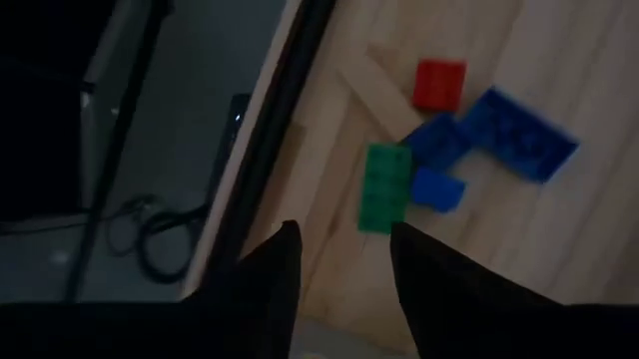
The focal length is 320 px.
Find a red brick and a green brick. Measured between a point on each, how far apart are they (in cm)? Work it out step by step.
Red brick: at (439, 84), depth ~ 21.8 cm
Green brick: at (386, 186), depth ~ 22.6 cm
Difference across the image ~ 7.8 cm
Depth difference = 22.6 - 21.8 = 0.8 cm
Straight-line distance = sqrt(difference across the image**2 + depth difference**2) = sqrt(7.8**2 + 0.8**2) = 7.8 cm
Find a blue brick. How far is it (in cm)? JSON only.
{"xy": [519, 135], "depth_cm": 20.5}
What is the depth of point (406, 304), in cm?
9.4
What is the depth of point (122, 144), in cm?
136.4
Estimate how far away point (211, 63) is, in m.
1.241
